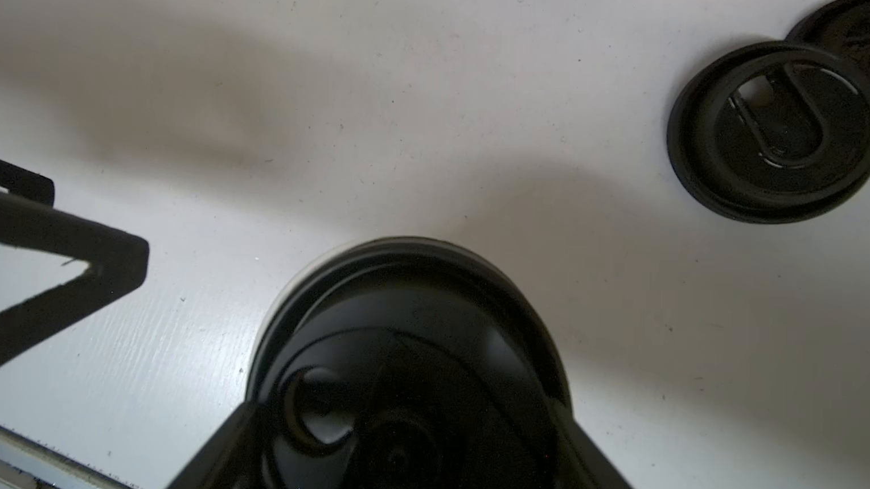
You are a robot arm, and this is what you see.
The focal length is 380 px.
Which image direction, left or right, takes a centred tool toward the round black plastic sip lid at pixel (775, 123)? right
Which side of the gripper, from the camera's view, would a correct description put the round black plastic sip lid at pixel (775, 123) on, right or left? right
